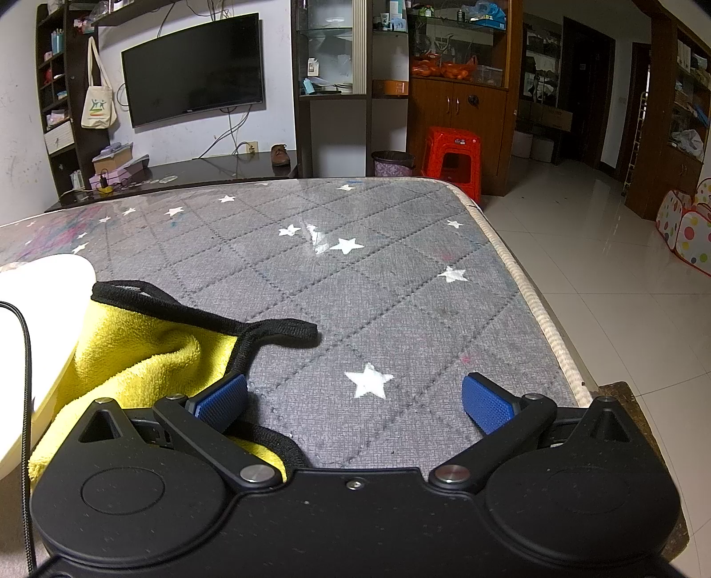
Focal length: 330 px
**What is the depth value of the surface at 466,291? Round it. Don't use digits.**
twenty-one centimetres

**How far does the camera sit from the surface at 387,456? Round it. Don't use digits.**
twelve centimetres

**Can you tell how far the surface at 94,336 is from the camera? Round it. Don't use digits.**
fourteen centimetres

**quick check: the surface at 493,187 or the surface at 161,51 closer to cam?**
the surface at 161,51

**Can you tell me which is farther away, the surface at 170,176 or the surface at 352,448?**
the surface at 170,176

